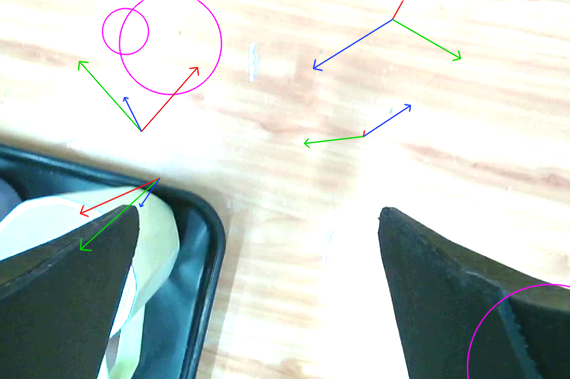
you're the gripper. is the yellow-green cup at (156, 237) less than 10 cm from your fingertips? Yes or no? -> No.
